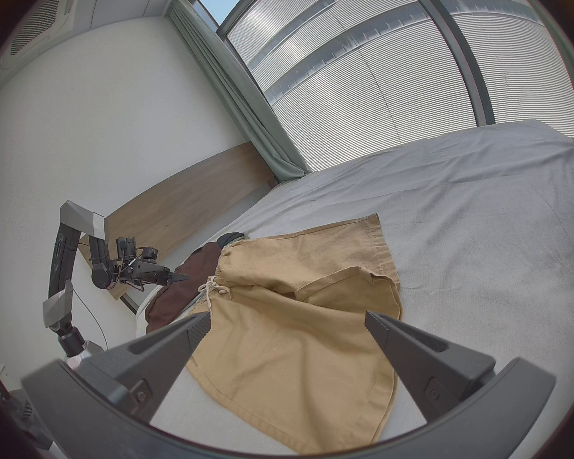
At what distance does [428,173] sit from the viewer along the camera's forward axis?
38.2cm

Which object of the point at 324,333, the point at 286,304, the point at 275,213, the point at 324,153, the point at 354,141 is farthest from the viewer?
the point at 324,153

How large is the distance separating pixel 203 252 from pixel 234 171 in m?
0.832

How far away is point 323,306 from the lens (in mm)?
204

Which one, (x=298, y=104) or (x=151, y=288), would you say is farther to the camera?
(x=298, y=104)

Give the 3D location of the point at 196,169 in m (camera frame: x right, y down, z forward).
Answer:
(-0.627, -0.413, 1.032)

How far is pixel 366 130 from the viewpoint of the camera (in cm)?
95.2

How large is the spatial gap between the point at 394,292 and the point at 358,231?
201mm

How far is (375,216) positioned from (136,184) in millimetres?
1213

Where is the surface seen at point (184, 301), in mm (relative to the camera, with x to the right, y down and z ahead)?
(-315, 219, 438)

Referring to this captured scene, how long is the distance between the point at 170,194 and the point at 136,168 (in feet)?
0.941

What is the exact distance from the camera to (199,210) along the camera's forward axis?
102.0 cm

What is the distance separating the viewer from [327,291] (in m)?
0.205

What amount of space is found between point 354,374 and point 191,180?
1226 millimetres

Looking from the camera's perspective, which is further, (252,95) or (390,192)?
(252,95)

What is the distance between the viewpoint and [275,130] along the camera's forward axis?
1189 millimetres

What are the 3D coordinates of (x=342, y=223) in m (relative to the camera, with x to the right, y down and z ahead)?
(0.135, -0.014, 0.393)

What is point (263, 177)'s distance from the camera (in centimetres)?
141.3

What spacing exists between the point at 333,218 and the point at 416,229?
226 mm

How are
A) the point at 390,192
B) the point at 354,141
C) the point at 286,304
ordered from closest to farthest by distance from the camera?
the point at 286,304 < the point at 390,192 < the point at 354,141

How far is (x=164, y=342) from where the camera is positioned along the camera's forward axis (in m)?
0.050

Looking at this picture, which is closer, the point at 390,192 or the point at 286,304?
the point at 286,304

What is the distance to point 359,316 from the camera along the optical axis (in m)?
0.170
